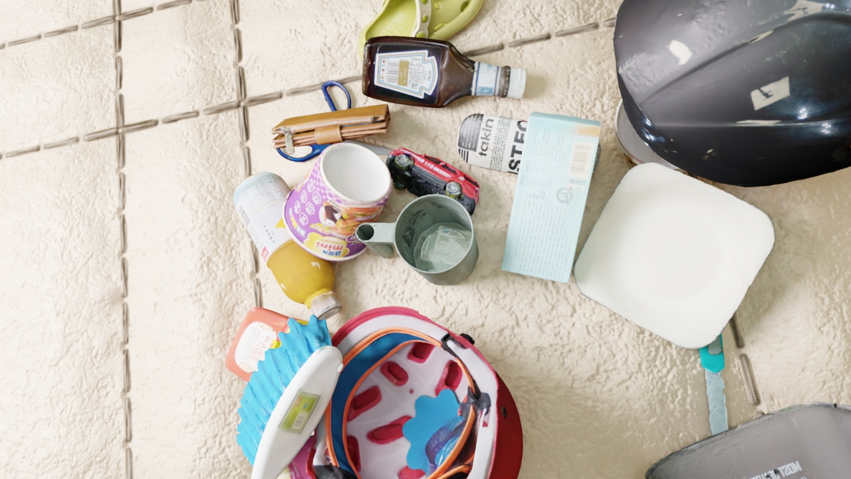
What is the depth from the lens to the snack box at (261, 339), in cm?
68.8
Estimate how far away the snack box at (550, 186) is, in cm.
65.6
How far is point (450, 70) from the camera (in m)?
0.714
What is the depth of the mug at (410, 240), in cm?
67.5
